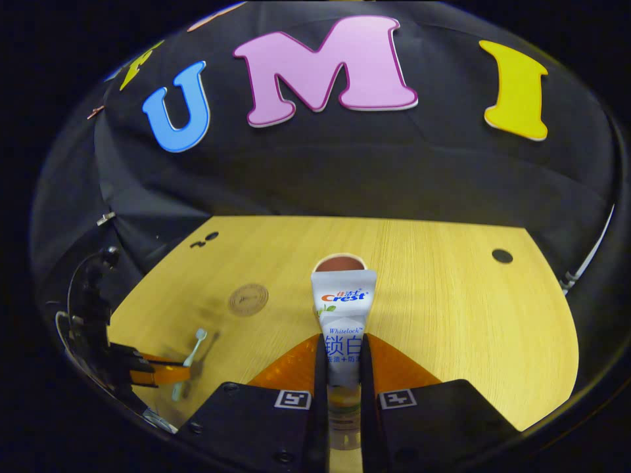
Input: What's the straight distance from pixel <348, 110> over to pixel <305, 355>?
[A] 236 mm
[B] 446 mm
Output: [B] 446 mm
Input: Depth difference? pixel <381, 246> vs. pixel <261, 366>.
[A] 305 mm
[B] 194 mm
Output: [B] 194 mm
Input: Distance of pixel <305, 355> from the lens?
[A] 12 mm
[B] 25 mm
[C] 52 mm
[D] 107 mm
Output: [D] 107 mm
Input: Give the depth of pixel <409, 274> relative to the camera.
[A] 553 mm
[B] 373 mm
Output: [B] 373 mm
